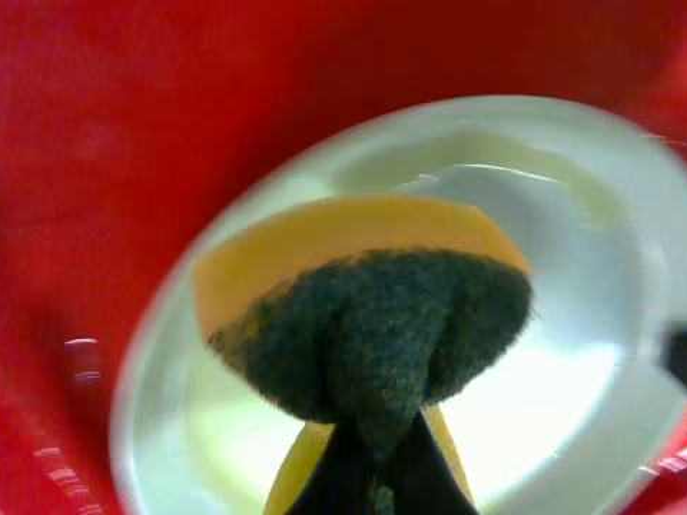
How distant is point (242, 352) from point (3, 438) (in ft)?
0.310

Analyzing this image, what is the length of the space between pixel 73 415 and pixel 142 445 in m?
0.020

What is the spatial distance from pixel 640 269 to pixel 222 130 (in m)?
0.143

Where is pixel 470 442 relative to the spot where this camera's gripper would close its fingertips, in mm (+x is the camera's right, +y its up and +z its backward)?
(39, -35, -75)

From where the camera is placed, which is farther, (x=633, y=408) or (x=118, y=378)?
(x=633, y=408)

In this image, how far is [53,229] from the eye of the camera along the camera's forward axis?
11.2cm

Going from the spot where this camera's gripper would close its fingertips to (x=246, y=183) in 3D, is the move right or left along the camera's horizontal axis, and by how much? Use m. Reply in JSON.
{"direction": "left", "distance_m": 0.031}

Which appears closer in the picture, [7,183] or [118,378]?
[7,183]

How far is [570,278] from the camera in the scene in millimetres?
148

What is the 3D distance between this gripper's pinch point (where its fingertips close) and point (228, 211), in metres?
0.063

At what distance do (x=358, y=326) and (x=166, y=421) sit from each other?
89 millimetres

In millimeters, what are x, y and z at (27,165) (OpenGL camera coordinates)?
(-67, 20, -105)

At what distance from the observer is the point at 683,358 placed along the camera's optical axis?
149 millimetres

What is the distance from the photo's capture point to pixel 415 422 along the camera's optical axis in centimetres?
7.9

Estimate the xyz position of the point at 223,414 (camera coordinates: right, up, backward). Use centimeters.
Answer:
(-3.5, -4.6, -14.1)

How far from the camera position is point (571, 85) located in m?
0.124

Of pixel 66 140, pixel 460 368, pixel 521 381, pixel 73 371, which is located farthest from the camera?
pixel 521 381

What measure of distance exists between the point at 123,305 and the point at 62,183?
0.106ft

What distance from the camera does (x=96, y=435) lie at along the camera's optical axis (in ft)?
0.444

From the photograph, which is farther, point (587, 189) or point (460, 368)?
point (587, 189)

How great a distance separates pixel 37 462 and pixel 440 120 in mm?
143

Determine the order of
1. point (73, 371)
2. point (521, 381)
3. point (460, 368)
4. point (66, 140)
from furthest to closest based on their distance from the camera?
point (521, 381), point (73, 371), point (66, 140), point (460, 368)

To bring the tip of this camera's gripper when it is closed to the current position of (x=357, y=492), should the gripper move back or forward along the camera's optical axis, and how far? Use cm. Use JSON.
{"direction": "back", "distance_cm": 3.5}

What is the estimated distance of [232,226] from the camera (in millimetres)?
120

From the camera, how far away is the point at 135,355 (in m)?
0.128

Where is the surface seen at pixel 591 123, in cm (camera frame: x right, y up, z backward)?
(7.2, 3.9, -12.8)

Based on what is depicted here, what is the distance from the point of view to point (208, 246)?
0.396 feet
